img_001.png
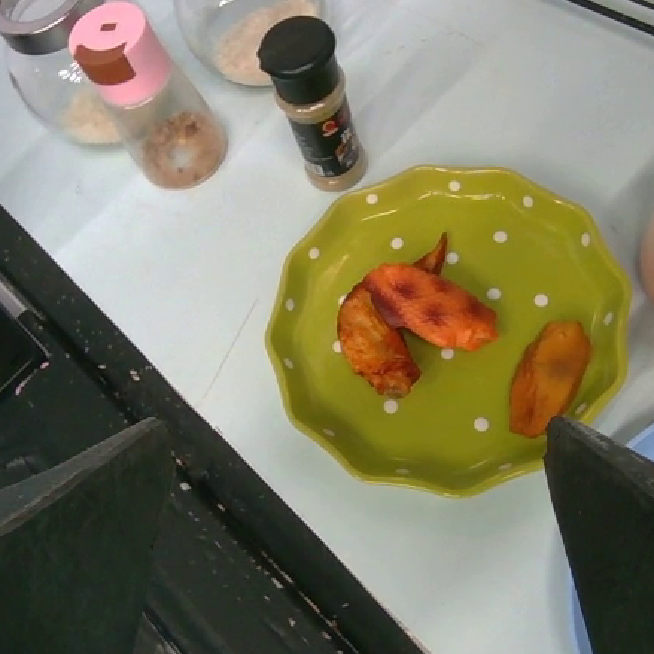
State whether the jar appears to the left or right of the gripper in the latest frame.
Left.

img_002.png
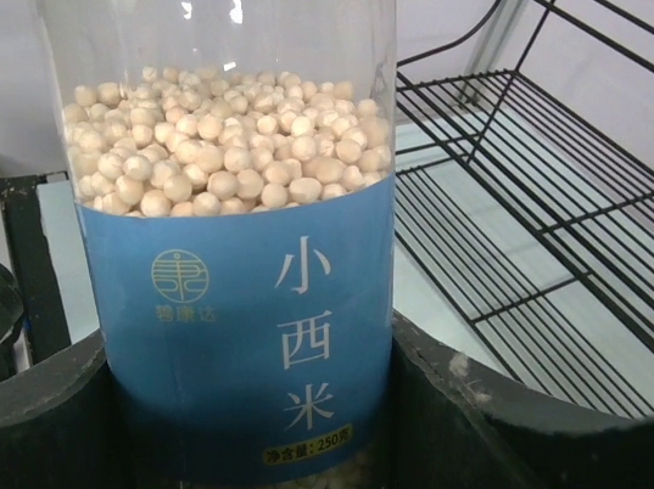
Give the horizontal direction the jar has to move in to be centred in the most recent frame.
Right.

